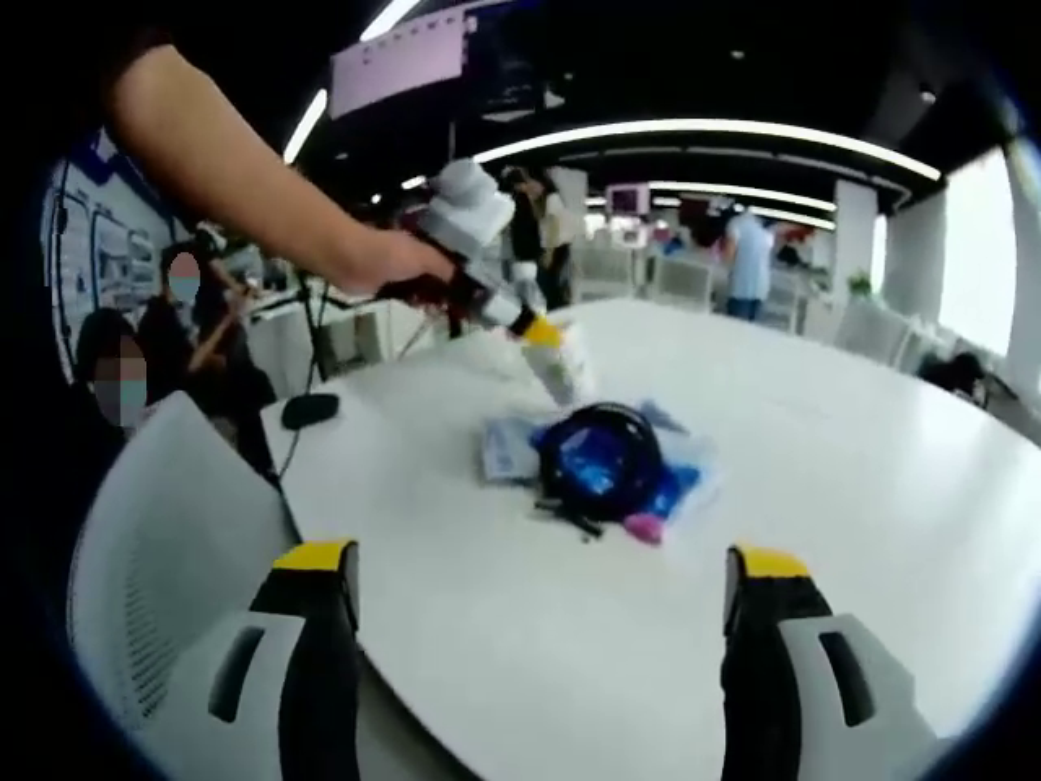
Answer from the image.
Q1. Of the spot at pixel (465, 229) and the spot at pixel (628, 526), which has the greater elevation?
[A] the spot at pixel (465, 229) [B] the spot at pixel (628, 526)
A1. A

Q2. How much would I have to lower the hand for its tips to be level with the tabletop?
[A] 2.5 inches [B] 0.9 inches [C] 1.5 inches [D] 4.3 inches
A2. D

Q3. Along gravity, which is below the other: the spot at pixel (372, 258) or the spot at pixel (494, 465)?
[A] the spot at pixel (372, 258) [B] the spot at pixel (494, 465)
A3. B

